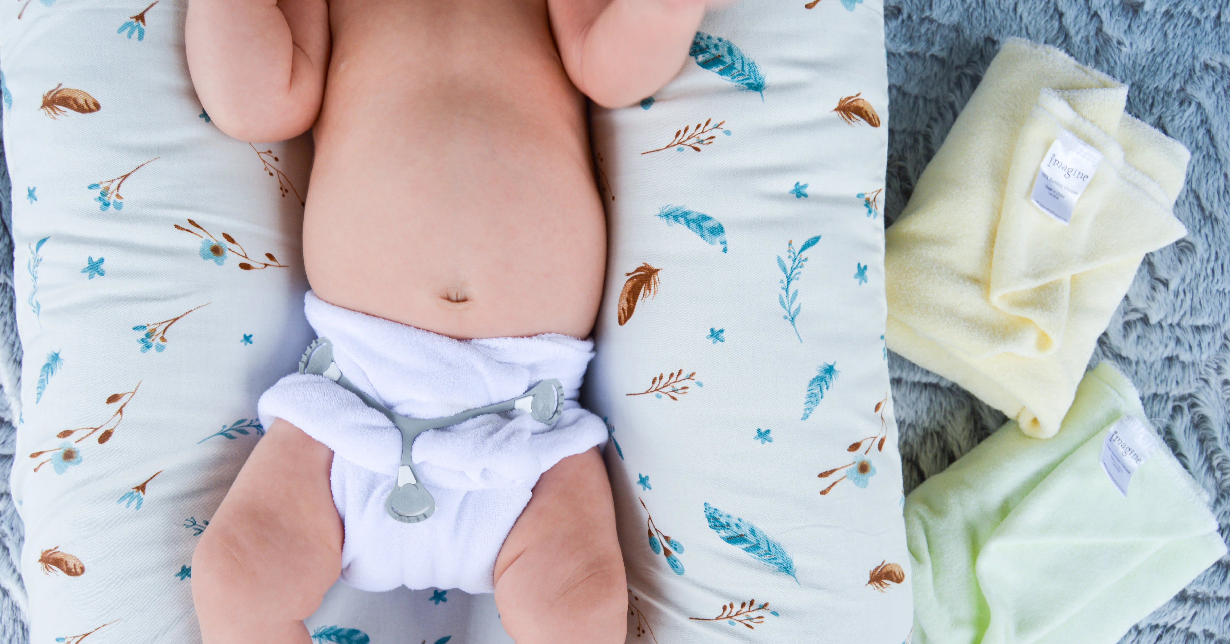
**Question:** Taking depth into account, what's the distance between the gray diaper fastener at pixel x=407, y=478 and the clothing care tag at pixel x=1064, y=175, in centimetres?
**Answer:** Approximately 41.3 cm

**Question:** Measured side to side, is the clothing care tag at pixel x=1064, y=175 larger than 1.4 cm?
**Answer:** Yes

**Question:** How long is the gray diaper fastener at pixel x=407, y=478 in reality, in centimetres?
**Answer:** Approximately 13.9 cm

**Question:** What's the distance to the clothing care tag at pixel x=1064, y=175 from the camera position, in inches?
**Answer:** Approximately 20.3 in

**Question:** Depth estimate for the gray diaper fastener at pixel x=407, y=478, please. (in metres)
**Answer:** Approximately 0.442 m

